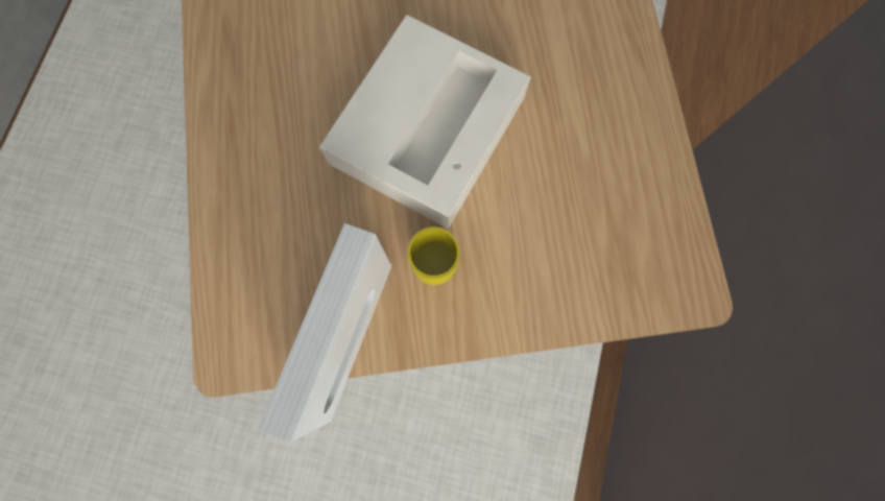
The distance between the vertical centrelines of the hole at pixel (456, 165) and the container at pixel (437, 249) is 7.5 centimeters.
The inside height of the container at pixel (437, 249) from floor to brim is 3.4 centimeters.
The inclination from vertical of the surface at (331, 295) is 90 deg.
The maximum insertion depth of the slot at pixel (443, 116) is 2.3 centimeters.
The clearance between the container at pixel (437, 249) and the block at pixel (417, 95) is 1.1 centimeters.
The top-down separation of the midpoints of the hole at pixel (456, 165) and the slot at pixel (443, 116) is 4.5 centimeters.
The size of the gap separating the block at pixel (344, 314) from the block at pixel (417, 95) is 5.2 centimeters.
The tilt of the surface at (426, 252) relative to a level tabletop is 1 deg.
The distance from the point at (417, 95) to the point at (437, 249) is 13.0 centimeters.
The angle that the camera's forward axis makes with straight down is 13 deg.
